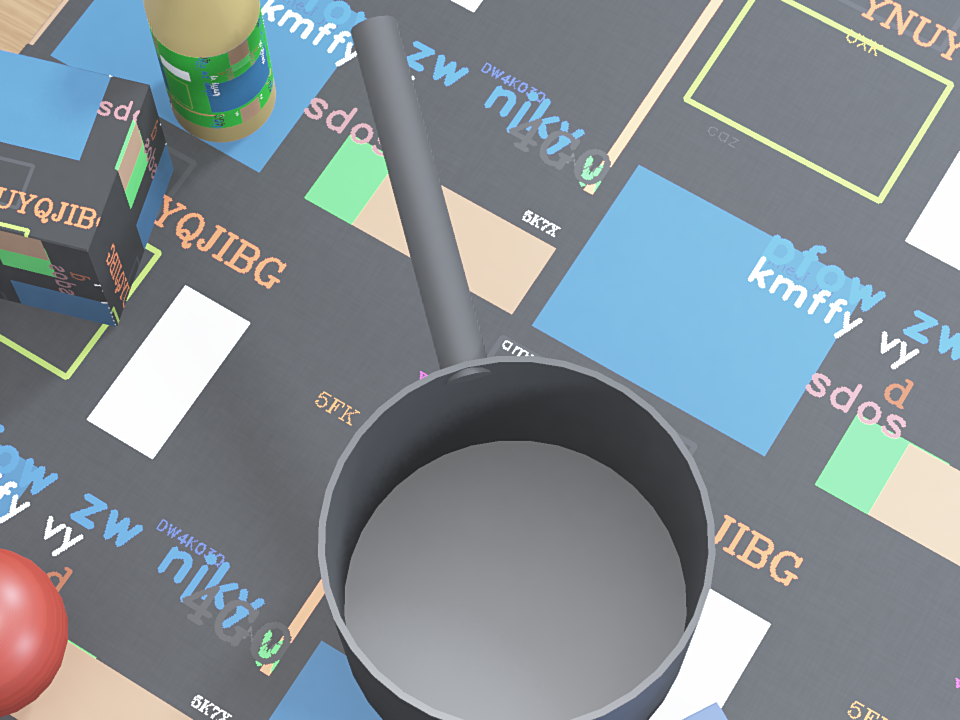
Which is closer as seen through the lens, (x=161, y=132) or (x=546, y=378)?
(x=546, y=378)

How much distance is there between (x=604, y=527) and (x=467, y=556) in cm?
6.6

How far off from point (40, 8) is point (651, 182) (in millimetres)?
981

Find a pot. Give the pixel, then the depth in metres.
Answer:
(504,503), 1.075 metres

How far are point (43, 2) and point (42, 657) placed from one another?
3.586ft

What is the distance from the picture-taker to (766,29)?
46.43 inches

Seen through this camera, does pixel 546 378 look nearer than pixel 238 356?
Yes

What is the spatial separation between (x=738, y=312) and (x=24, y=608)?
0.37 m

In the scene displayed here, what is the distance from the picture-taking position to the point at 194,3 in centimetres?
105.2

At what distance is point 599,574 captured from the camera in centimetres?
106.1

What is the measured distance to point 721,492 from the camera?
1081 millimetres

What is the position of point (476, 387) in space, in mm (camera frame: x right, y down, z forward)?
(-2, 12, 1026)

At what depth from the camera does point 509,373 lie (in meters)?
1.02

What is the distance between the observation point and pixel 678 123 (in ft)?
3.80

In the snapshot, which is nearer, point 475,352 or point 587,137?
point 475,352

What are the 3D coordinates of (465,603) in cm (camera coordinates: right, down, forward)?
(-0.7, 11.3, 105.7)

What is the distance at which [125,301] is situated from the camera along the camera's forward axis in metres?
1.12

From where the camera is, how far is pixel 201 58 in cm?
107.9
